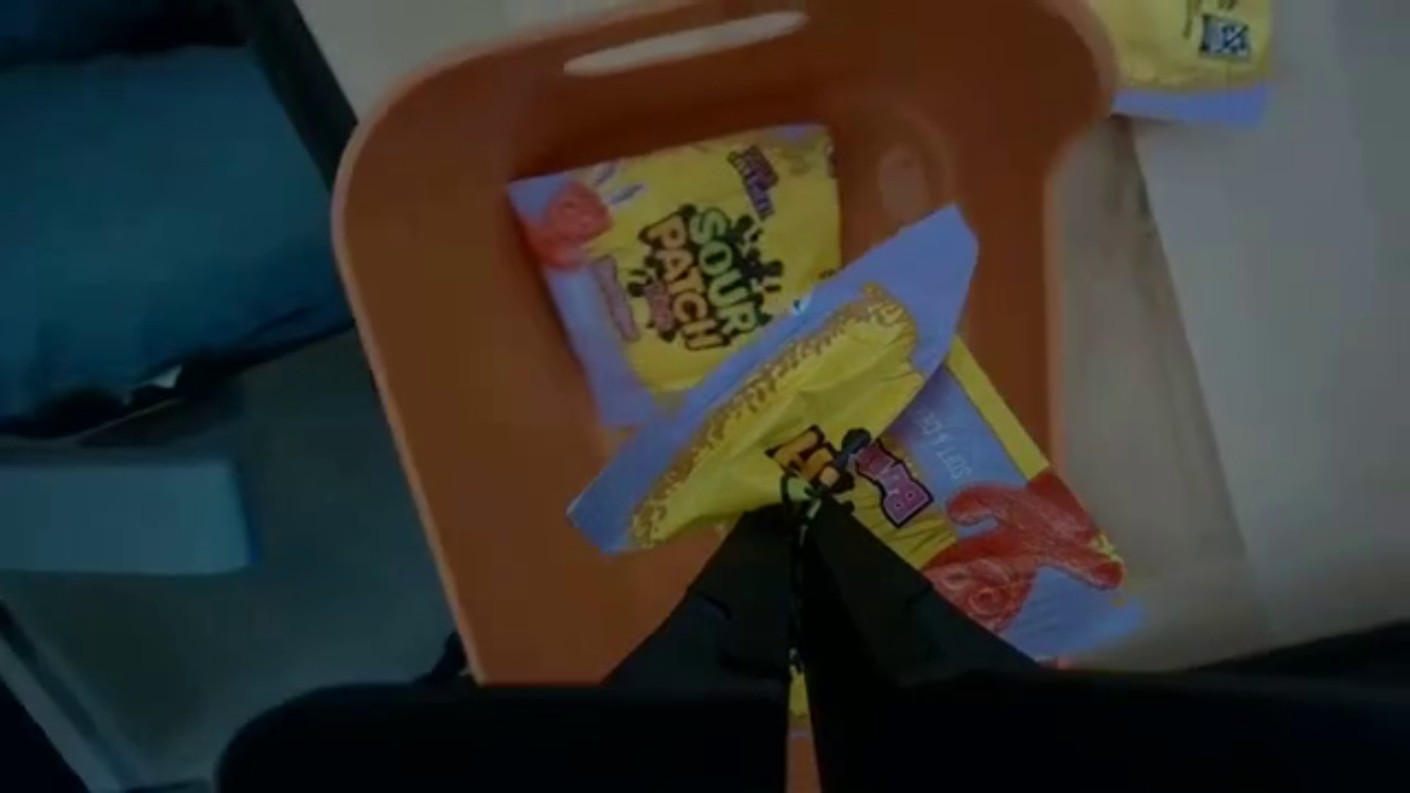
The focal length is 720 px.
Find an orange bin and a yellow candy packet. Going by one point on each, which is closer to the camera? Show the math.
Orange bin: pixel (952, 87), depth ~ 15.6 cm
Yellow candy packet: pixel (684, 234), depth ~ 19.1 cm
Comparison: 15.6 < 19.1
Answer: orange bin
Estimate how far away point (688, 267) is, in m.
0.194
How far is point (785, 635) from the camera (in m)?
0.065
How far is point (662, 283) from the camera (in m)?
0.196
